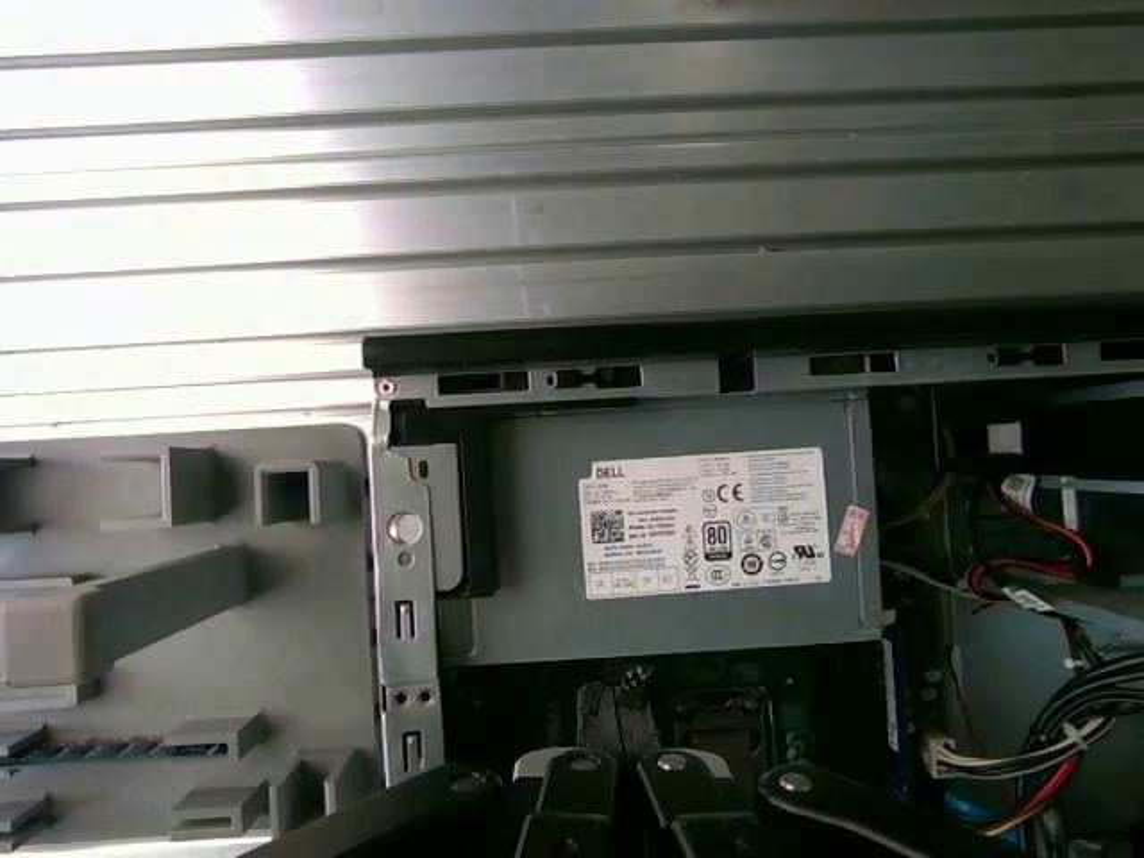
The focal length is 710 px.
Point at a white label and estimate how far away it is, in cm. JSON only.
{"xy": [728, 519], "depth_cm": 22.1}
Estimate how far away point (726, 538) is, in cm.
22.1
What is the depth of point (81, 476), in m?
0.367
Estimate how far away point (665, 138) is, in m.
0.383
